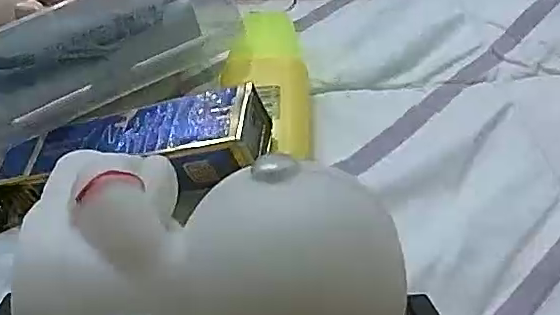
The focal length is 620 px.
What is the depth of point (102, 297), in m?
0.09
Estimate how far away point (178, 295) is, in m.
0.09
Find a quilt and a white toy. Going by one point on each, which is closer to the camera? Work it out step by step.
Quilt: pixel (528, 105), depth ≈ 16.5 cm
White toy: pixel (218, 295), depth ≈ 9.1 cm
Comparison: 9.1 < 16.5
Answer: white toy
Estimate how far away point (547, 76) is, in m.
0.17
